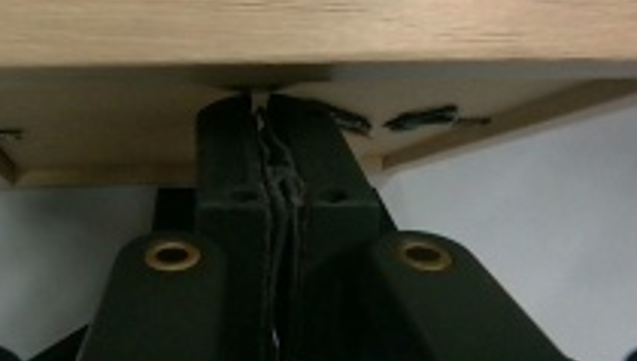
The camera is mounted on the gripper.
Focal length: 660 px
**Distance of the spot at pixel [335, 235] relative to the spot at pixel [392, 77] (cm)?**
2.1 centimeters

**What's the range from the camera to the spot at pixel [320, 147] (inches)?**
3.4 inches

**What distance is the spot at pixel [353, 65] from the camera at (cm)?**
7.6 centimeters

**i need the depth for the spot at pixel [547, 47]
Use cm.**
8.1 centimeters

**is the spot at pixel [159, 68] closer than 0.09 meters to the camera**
yes

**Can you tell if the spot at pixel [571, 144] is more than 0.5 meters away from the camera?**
no

